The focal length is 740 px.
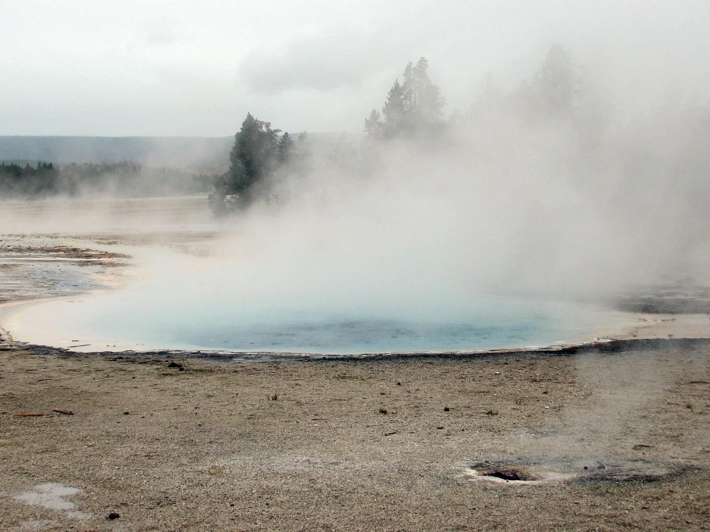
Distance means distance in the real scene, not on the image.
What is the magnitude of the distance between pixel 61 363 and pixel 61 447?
122 inches

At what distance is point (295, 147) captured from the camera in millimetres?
37977

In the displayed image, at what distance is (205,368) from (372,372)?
5.76ft

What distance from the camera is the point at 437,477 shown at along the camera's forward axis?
440 centimetres

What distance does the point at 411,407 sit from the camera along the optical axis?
6.14m

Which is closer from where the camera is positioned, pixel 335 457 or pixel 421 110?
pixel 335 457

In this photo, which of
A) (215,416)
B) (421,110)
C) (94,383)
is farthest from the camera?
(421,110)

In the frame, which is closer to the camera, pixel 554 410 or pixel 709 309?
pixel 554 410

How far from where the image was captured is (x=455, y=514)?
3.86 metres

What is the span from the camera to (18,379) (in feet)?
22.9

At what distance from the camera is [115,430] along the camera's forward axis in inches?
212

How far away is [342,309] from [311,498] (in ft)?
25.1

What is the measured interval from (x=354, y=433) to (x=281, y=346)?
3.81m

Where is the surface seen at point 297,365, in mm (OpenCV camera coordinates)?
(-610, 1059, 7829)

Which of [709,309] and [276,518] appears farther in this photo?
[709,309]

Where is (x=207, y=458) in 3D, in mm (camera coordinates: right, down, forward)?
(-955, 1251, 4756)

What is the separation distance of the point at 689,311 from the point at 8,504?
10.4 meters

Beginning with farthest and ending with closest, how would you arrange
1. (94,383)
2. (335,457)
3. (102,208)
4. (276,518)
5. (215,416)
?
(102,208), (94,383), (215,416), (335,457), (276,518)

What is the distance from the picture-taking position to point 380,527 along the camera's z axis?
371cm

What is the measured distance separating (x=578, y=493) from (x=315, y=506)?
1480 millimetres

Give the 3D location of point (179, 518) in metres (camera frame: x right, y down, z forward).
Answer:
(-0.90, 1.30, 3.78)

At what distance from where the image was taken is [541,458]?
4.76 m

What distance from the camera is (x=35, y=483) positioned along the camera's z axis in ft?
13.9
